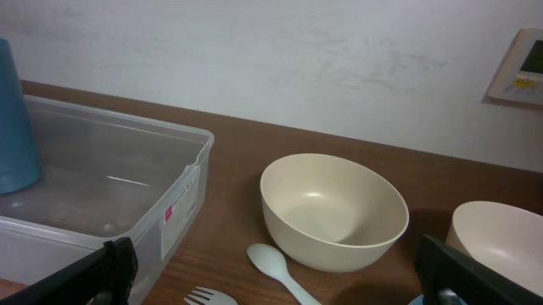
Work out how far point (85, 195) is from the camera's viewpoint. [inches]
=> Roughly 13.8in
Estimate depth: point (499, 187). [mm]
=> Roughly 523mm
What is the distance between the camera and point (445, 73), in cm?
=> Roughly 54.0cm
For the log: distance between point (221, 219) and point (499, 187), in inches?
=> Roughly 20.9in
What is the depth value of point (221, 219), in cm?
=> Roughly 34.8cm
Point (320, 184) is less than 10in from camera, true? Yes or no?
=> No
